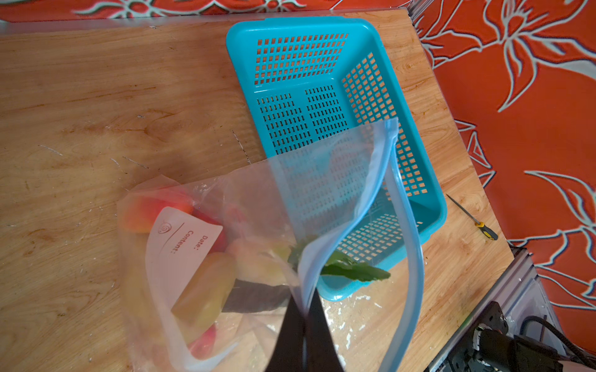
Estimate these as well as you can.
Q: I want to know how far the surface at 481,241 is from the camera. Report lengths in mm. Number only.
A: 526
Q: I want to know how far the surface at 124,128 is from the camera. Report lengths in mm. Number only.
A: 292
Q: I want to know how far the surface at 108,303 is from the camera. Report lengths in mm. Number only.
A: 254
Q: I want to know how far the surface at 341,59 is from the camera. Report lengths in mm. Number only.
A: 402
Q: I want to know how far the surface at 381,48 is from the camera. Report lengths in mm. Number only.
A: 360
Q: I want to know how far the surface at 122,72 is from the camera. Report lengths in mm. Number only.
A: 304
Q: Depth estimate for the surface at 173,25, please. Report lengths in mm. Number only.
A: 342
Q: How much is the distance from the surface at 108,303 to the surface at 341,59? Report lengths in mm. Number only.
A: 496
